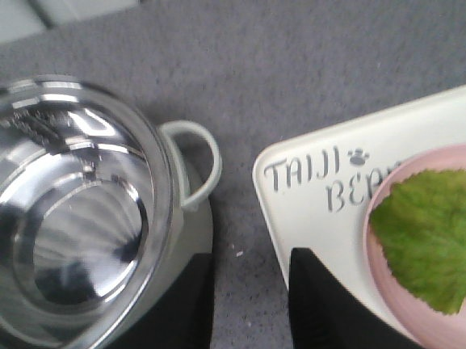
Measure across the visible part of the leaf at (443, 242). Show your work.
True size: about 12.4 cm
Edge pixels: (443, 170), (443, 312)
Size in pixels = 312 - 170 = 142 px
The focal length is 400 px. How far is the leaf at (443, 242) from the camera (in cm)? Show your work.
Distance from the camera = focal length * true size / size in pixels = 400 * 12.4 / 142 = 34.9 cm
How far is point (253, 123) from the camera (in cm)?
43.7
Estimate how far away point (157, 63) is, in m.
0.49
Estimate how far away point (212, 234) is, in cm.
39.7
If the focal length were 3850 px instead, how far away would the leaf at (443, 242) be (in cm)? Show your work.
Distance from the camera = focal length * true size / size in pixels = 3850 * 12.4 / 142 = 336.2 cm
